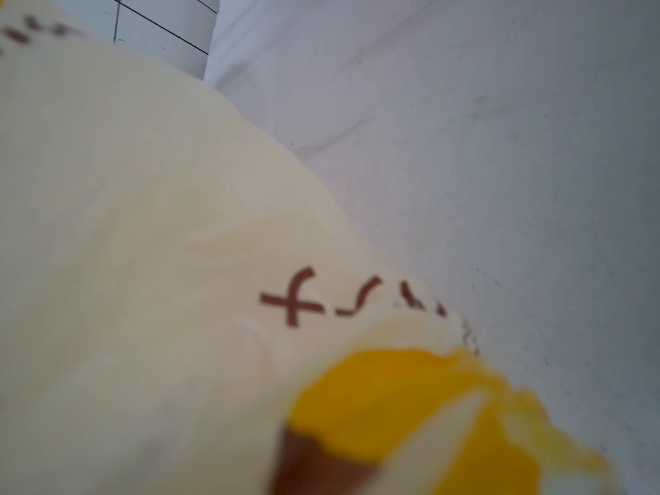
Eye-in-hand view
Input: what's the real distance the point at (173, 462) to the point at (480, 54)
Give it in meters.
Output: The distance is about 0.199 m.
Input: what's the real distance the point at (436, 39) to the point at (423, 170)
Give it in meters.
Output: The distance is about 0.069 m.
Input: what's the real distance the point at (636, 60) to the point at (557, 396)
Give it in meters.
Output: The distance is about 0.125 m.
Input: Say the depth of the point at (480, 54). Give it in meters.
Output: 0.143 m from the camera.
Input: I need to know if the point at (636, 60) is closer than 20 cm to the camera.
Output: yep
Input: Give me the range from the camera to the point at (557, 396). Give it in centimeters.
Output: Approximately 11.9 cm.
